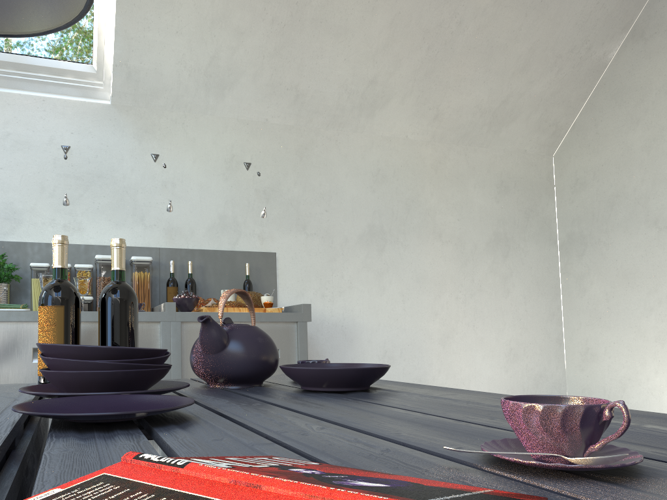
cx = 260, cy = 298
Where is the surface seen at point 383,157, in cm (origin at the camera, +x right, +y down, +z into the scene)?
(88, -102, 410)

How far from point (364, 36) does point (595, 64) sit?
1833 mm

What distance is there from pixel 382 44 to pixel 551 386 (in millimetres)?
2836

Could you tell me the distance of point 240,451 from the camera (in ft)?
1.80

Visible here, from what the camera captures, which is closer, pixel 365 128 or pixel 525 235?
pixel 365 128

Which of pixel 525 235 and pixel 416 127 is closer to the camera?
pixel 416 127

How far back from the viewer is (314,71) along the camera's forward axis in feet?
12.0

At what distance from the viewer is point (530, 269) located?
175 inches

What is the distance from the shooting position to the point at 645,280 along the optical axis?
3.86m

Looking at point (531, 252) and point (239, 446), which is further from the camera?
point (531, 252)

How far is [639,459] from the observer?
1.38 ft

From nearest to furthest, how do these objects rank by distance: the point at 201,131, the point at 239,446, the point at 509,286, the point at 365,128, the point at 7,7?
the point at 239,446
the point at 7,7
the point at 201,131
the point at 365,128
the point at 509,286

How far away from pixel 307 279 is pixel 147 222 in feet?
3.64

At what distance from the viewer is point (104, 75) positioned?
11.4 feet

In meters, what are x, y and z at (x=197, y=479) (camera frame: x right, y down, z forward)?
(-0.04, 0.10, 0.33)

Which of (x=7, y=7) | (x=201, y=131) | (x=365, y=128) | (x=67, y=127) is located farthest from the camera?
(x=365, y=128)

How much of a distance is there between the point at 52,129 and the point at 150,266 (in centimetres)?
100

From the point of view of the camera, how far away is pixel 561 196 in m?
4.53

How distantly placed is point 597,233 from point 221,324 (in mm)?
3931

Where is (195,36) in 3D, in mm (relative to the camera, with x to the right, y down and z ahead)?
(-380, -1541, 3352)

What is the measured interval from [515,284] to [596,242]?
64 centimetres

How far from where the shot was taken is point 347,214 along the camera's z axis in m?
3.97

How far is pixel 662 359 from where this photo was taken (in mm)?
3745
